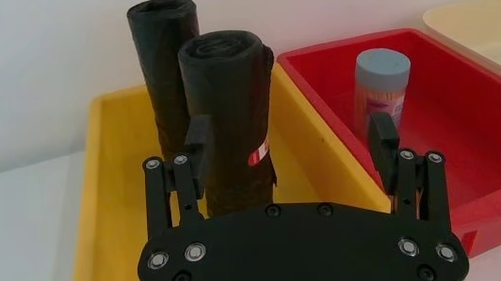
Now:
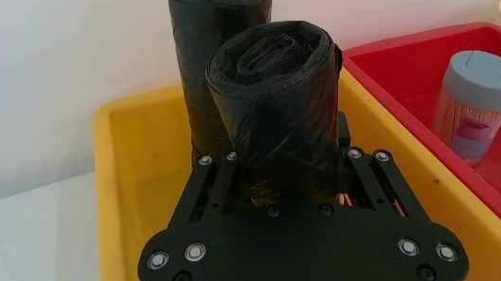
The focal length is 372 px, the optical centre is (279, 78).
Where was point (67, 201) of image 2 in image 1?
[73, 170]
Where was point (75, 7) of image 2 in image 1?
[77, 28]
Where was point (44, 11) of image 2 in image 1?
[56, 32]
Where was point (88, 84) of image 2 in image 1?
[88, 84]
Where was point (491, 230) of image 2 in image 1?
[348, 164]
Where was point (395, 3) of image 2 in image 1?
[331, 16]
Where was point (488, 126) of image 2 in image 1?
[387, 105]
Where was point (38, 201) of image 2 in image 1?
[52, 171]
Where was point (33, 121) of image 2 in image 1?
[49, 112]
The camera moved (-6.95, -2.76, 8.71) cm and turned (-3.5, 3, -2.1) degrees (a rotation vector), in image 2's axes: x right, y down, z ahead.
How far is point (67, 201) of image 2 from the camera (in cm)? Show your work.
Same point in image 1: (73, 170)
Lens distortion: small
Without the rotation = (73, 170) rotated by (3.5, -3, 2.1) degrees = (47, 141)
Shift in y = 141 - 201 = -60 px
Pixels from centre = 141 - 78 = 63 px
Depth = (focal length * move down - pixels from centre * move ahead) / shift = (372 * (-2.76) - 63 * 8.71) / (-60) = (-1026.72 - 548.73) / (-60) = -1575.45 / (-60) = 26.3 cm
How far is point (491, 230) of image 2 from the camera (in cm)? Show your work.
Same point in image 1: (348, 164)
Lens distortion: small
Without the rotation = (348, 164) rotated by (3.5, -3, 2.1) degrees = (325, 142)
Shift in x = 325 - 491 = -166 px
Pixels from centre = 325 - 279 = 46 px
Depth = (focal length * move right - pixels from centre * move ahead) / shift = (372 * (-6.95) - 46 * 8.71) / (-166) = (-2585.4 - 400.66) / (-166) = -2986.06 / (-166) = 18.0 cm
